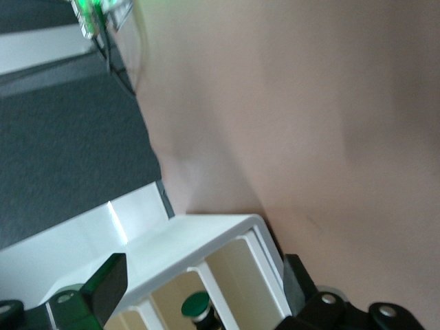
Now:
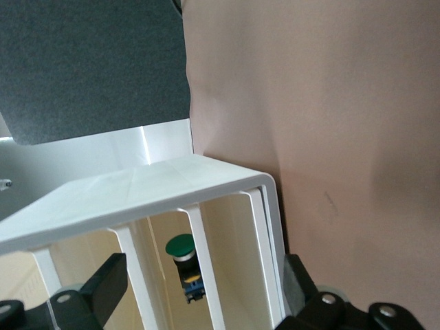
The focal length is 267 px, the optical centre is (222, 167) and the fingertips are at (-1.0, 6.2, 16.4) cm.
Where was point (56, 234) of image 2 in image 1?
out of view
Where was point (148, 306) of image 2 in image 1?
out of view
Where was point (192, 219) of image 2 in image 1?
[204, 275]
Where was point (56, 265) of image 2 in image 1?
out of view
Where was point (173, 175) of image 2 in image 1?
[169, 240]
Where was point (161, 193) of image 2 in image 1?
[168, 260]
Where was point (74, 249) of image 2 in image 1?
out of view
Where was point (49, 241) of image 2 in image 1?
out of view
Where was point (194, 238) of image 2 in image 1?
[209, 291]
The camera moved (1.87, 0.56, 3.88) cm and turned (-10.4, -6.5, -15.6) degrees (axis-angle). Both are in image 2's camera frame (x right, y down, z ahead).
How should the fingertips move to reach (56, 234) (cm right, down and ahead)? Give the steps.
Match in image 1: out of view, so can't triangulate
Depth ≈ 21.7 cm
Right of the camera = (x − centre x) × depth / focal length = (56 − 222) × 21.7 / 267 = -13.5 cm
Down from the camera = (y − centre y) × depth / focal length = (234 − 167) × 21.7 / 267 = 5.4 cm
From the fingertips = (right, down, depth) − fingertips = (-13.5, 5.4, 21.7) − (-1.0, 6.2, 16.4) = (-12.5, -0.8, 5.3) cm
Between the fingers? no
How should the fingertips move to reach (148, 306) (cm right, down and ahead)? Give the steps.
Match in image 1: out of view, so can't triangulate
Depth ≈ 24.9 cm
Right of the camera = (x − centre x) × depth / focal length = (148 − 222) × 24.9 / 267 = -6.9 cm
Down from the camera = (y − centre y) × depth / focal length = (306 − 167) × 24.9 / 267 = 13.0 cm
From the fingertips = (right, down, depth) − fingertips = (-6.9, 13.0, 24.9) − (-1.0, 6.2, 16.4) = (-5.9, 6.8, 8.5) cm
Between the fingers? no
